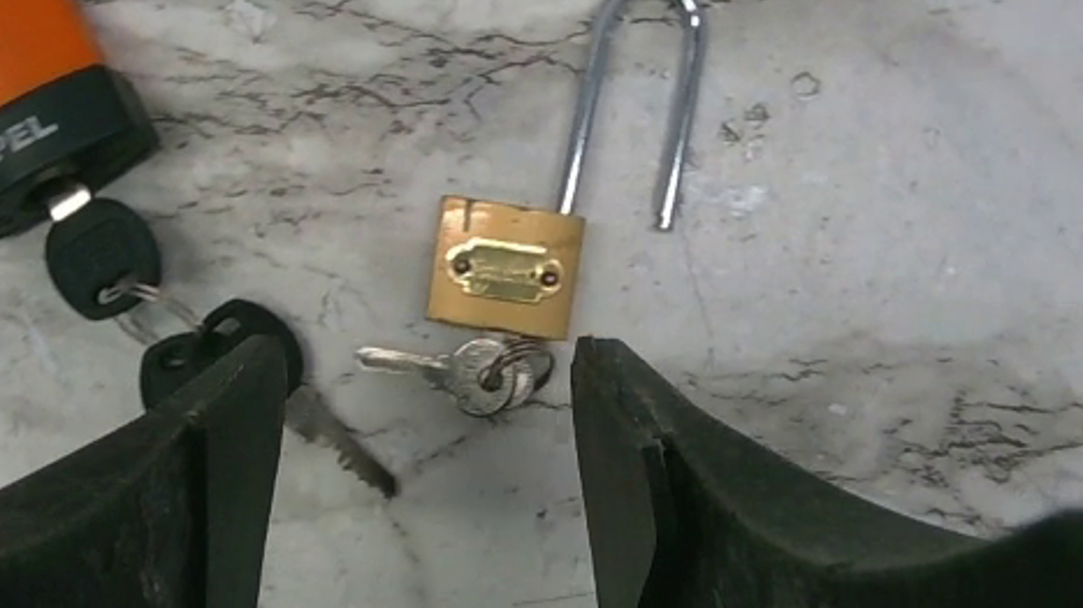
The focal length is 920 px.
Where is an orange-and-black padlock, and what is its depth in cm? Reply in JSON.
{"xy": [15, 112], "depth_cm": 17.7}
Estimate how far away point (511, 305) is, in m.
0.190
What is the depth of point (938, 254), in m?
0.191
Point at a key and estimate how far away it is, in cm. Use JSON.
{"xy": [103, 244], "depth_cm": 18.5}
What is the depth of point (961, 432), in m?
0.190
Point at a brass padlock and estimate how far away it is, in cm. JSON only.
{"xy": [504, 268], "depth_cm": 19.0}
